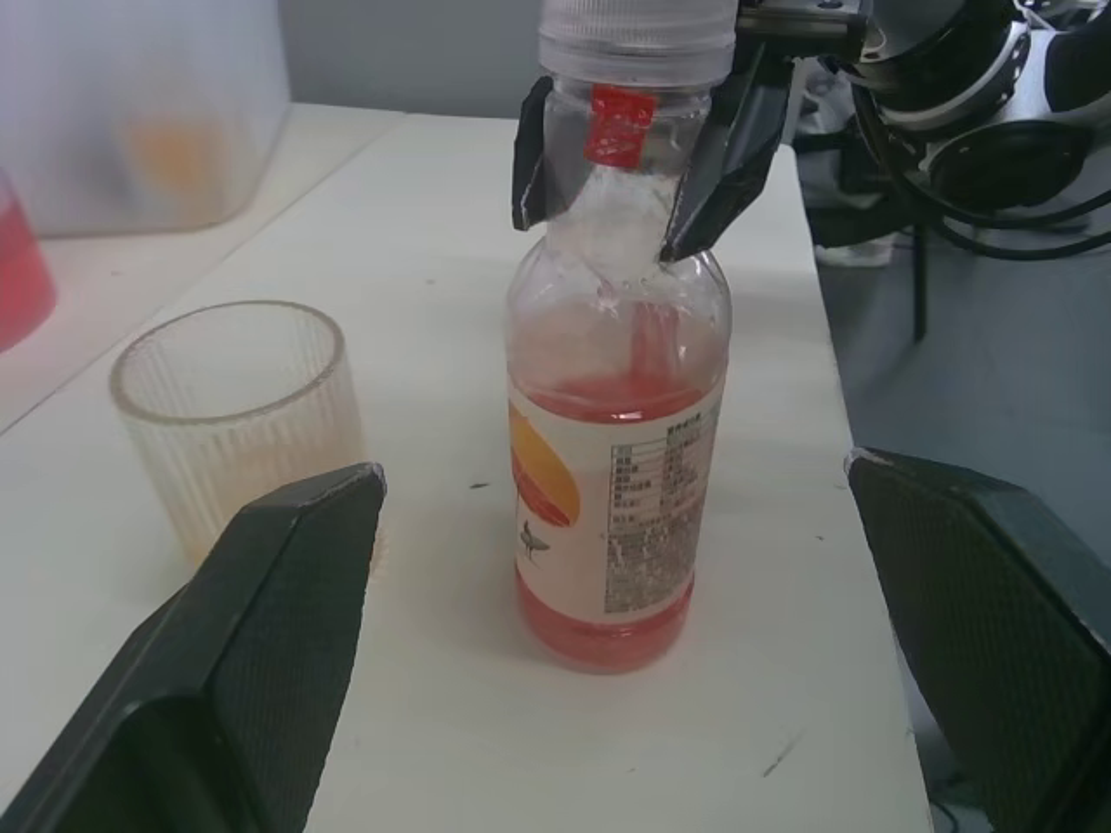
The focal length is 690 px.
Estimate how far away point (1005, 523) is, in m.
0.069
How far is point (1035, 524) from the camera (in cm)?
6.9
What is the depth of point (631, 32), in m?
0.130
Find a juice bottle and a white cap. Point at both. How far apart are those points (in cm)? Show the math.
Juice bottle: pixel (615, 334), depth: about 16.4 cm
White cap: pixel (599, 42), depth: about 13.2 cm
Offset in the image plane: about 5.3 cm
Depth offset = 16.4 - 13.2 = 3.2 cm
Straight-line distance = sqrt(offset in the image plane^2 + depth offset^2) = sqrt(5.3^2 + 3.2^2) = 6.2 cm
